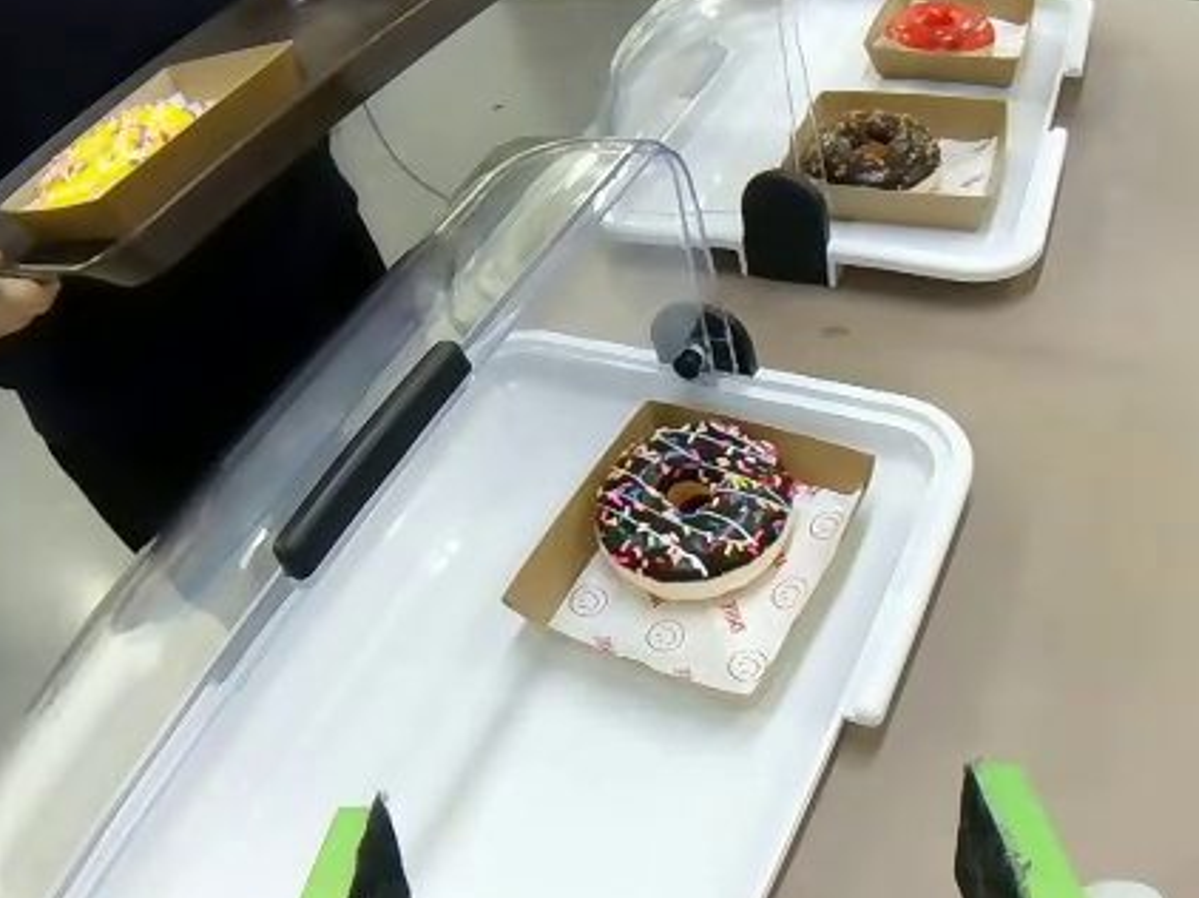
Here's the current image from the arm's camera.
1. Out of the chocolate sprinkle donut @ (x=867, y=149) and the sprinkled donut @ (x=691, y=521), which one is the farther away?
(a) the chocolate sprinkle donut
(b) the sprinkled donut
(a)
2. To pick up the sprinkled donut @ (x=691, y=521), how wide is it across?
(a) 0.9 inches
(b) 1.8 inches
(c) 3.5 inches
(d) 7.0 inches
(c)
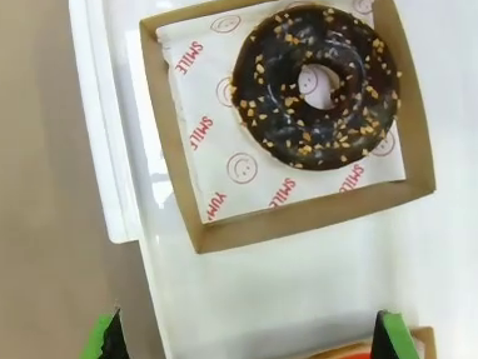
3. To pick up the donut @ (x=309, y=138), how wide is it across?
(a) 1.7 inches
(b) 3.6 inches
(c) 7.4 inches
(b)
